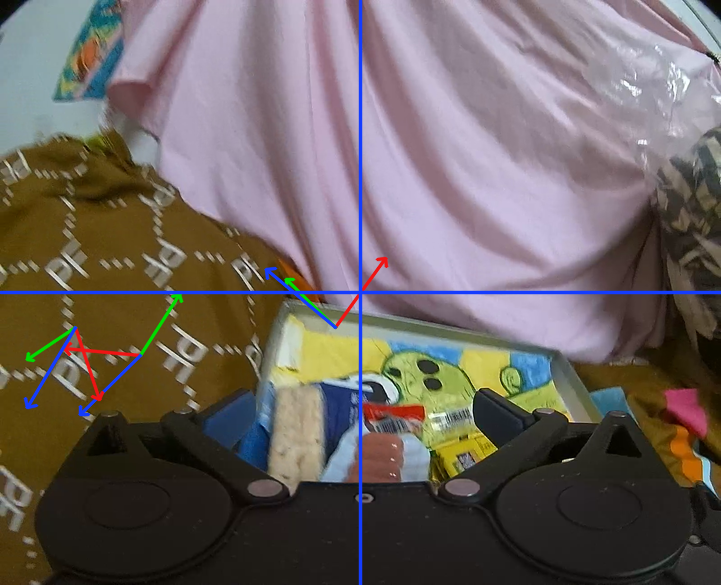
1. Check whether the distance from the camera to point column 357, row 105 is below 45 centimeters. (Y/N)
Y
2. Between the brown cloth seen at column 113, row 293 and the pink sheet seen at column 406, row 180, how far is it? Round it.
33 centimeters
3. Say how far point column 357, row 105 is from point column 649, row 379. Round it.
55 centimeters
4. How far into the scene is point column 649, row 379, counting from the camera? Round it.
35 centimeters
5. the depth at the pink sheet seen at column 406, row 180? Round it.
38 centimeters
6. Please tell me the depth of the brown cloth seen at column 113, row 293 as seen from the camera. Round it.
18 centimeters
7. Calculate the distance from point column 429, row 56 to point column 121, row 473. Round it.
49 centimeters
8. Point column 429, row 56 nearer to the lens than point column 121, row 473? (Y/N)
N
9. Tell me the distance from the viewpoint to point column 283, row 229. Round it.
36 centimeters
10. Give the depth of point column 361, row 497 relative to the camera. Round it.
6 centimeters
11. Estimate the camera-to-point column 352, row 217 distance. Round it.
38 centimeters
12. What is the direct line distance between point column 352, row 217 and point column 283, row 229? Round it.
8 centimeters
